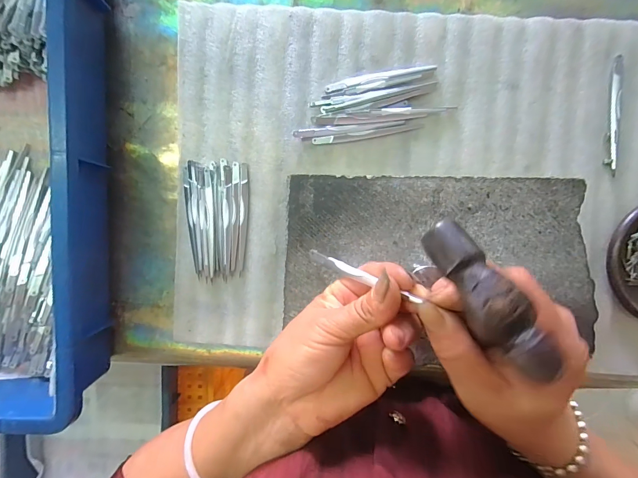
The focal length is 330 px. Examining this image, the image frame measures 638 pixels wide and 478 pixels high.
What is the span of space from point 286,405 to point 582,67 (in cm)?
38.4

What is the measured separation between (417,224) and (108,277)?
0.29m

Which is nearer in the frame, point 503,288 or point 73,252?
point 503,288

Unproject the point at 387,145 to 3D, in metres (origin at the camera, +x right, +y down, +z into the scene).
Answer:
(0.064, -0.088, 0.311)

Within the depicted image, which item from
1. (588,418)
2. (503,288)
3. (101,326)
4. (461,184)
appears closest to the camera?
(503,288)

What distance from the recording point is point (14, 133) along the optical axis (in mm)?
323

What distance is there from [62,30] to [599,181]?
466 millimetres

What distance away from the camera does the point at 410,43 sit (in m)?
0.31

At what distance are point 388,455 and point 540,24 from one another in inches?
15.07

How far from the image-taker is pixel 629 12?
30.3cm

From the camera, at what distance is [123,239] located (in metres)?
0.33

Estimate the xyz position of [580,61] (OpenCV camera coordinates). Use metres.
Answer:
(0.241, -0.164, 0.307)

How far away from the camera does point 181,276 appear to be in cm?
32.6

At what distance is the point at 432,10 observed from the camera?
0.31 metres

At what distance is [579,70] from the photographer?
1.007 ft

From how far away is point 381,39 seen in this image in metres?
0.31

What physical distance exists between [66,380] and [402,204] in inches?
11.49

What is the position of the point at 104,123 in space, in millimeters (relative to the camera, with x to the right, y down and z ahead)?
(-201, -108, 312)

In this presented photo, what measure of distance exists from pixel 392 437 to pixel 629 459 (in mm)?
1016

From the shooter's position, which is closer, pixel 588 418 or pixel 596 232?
pixel 596 232

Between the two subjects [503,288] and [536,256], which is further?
[536,256]

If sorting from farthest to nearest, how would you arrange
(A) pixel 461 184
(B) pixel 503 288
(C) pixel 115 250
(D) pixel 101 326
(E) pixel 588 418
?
(E) pixel 588 418, (C) pixel 115 250, (D) pixel 101 326, (A) pixel 461 184, (B) pixel 503 288

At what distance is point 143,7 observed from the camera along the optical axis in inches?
12.54
